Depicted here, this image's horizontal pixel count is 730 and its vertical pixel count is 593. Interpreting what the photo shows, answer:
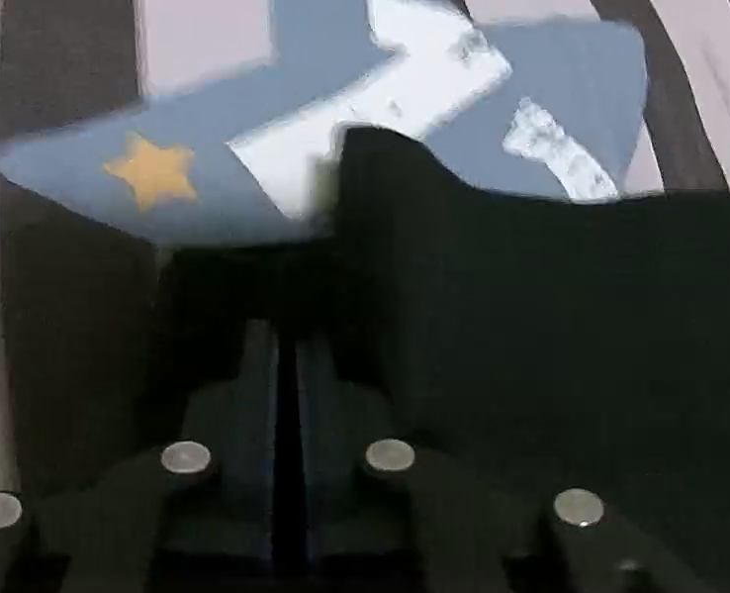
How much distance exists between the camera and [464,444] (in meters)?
0.15

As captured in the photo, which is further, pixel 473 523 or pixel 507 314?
pixel 507 314

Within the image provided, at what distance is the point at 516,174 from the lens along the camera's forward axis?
0.608 ft

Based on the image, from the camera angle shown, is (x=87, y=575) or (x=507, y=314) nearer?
(x=87, y=575)

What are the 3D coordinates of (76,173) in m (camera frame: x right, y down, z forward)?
(-0.076, -0.031, 0.146)

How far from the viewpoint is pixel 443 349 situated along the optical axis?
0.15m

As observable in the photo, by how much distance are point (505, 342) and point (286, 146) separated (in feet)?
0.26

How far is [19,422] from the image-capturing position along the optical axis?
0.13 metres

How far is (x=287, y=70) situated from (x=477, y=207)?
0.07 meters

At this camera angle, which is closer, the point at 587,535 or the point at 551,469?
the point at 587,535

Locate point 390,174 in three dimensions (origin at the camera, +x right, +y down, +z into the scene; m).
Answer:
(0.007, -0.032, 0.157)

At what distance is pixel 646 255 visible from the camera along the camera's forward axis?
0.579 ft

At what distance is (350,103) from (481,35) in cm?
5.9

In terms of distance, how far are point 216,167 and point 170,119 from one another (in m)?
0.02

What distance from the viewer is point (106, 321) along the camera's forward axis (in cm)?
14.3

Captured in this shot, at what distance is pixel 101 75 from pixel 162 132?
26 mm

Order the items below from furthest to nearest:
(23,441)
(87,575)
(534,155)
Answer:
(534,155)
(23,441)
(87,575)

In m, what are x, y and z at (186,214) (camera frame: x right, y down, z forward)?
(-0.047, -0.021, 0.153)

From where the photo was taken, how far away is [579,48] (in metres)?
0.20

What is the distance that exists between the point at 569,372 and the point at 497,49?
11.0 centimetres

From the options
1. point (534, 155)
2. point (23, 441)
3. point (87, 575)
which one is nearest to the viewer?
point (87, 575)

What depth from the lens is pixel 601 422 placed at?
6.25 inches

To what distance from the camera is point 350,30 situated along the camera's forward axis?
0.584 ft
